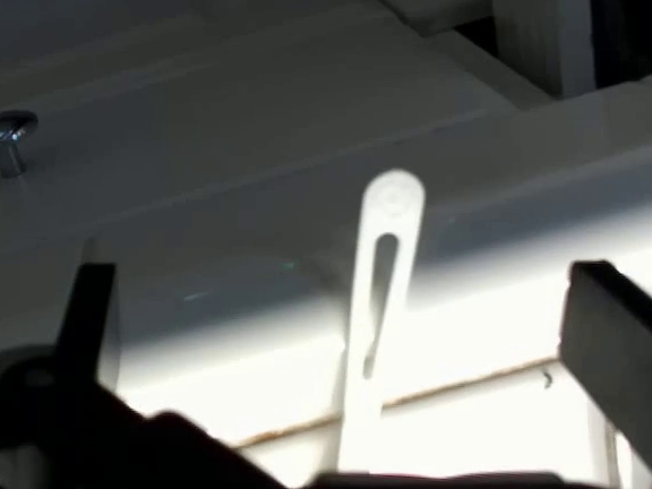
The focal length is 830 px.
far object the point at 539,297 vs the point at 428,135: the point at 428,135
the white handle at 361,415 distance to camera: 8.0 inches
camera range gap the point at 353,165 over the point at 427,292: 1.7 inches
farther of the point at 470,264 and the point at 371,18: the point at 371,18
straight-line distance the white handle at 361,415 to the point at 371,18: 8.3 inches
